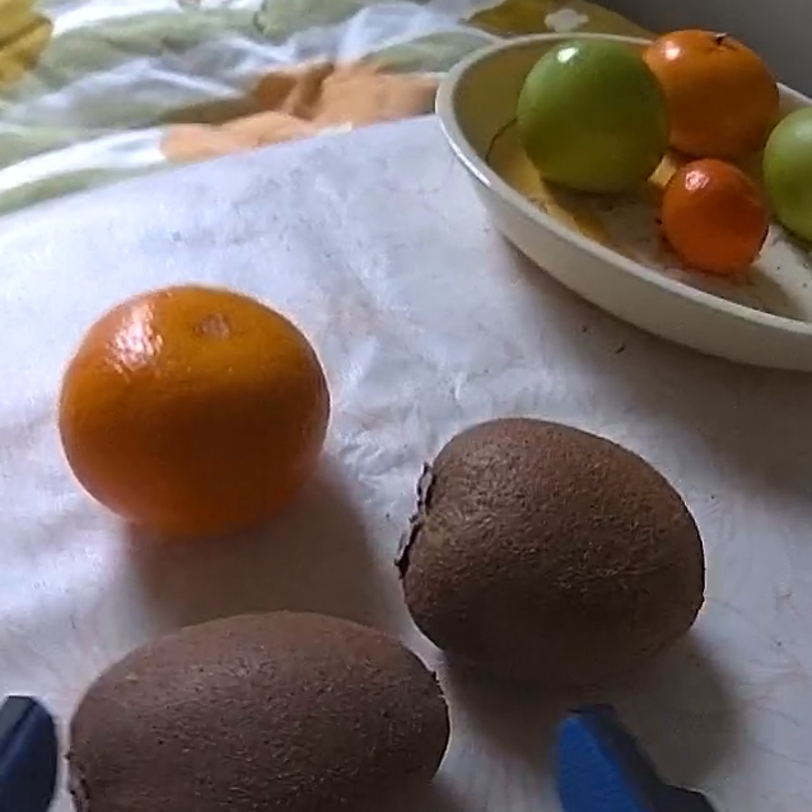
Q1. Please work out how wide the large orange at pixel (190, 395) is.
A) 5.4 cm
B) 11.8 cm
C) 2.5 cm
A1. A) 5.4 cm

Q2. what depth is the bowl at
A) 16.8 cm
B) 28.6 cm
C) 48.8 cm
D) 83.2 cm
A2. A) 16.8 cm

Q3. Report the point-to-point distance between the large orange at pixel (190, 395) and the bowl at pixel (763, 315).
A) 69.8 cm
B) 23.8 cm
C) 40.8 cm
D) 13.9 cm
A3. D) 13.9 cm

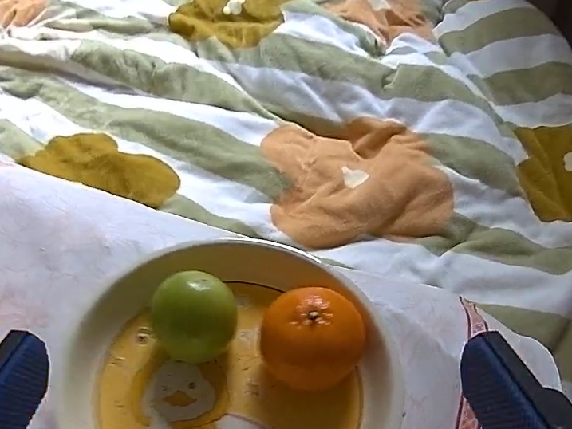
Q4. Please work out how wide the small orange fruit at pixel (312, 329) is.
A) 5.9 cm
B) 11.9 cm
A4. A) 5.9 cm

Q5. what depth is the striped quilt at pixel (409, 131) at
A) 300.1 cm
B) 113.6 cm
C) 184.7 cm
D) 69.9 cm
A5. D) 69.9 cm

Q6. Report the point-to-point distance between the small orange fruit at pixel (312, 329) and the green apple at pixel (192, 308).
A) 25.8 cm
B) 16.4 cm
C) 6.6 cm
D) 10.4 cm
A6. C) 6.6 cm

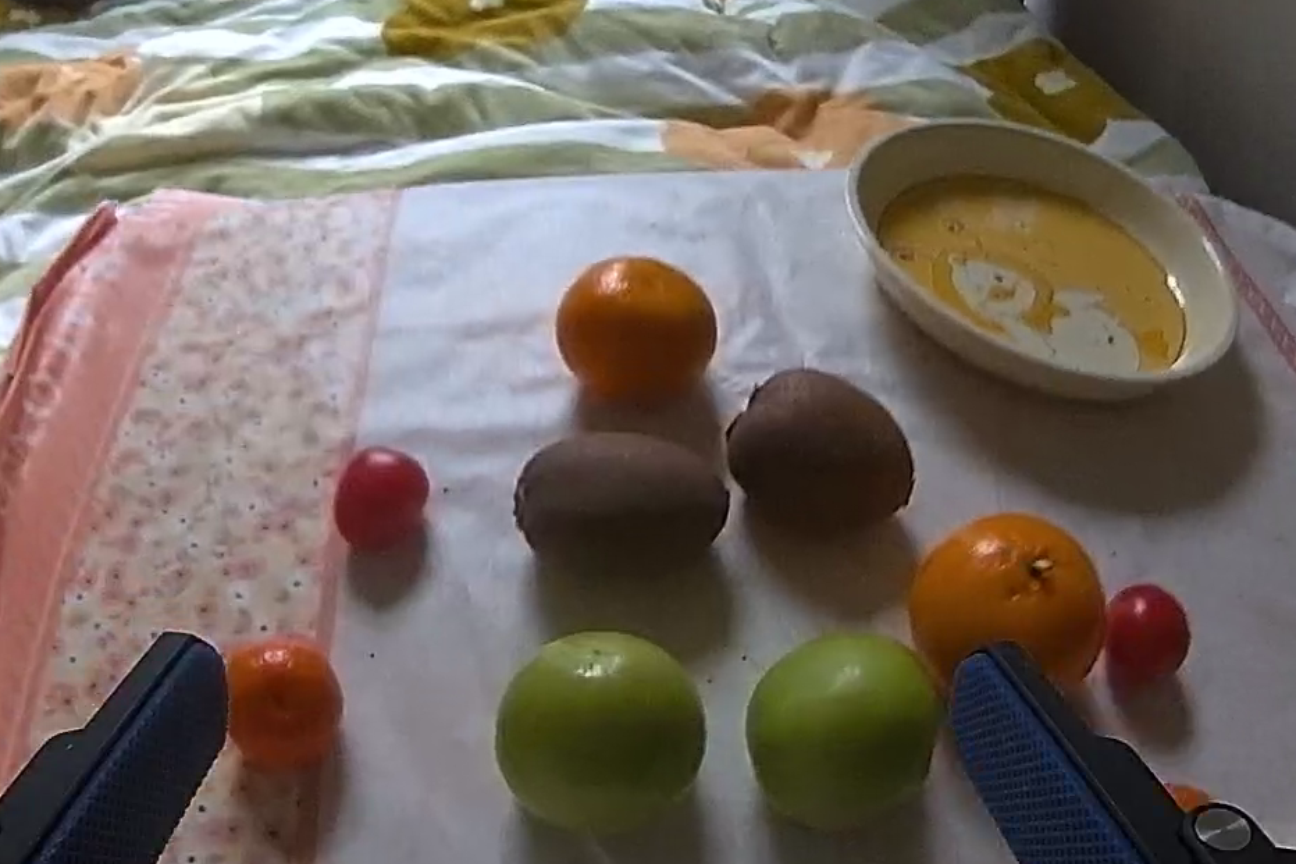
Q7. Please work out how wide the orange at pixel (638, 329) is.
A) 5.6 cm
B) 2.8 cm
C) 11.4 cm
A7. A) 5.6 cm

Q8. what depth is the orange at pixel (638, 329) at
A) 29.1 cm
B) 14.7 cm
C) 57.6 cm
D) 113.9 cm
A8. A) 29.1 cm

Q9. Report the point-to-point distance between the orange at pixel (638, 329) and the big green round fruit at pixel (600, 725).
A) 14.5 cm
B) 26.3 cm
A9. A) 14.5 cm

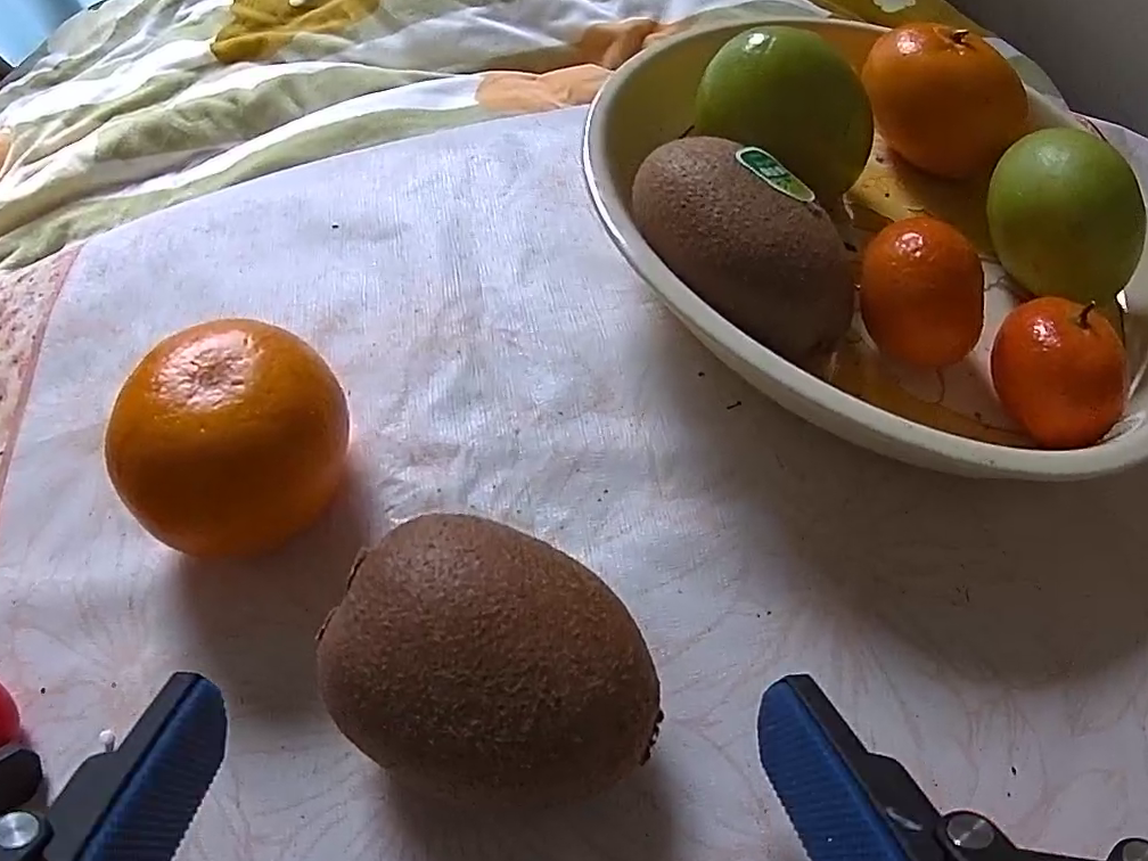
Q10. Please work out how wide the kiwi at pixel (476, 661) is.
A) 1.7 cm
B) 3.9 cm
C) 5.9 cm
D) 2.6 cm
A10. C) 5.9 cm

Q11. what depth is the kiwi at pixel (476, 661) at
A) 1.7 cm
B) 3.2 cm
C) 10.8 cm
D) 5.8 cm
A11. C) 10.8 cm

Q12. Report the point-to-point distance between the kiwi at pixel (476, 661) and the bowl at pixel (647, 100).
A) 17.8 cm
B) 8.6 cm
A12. A) 17.8 cm

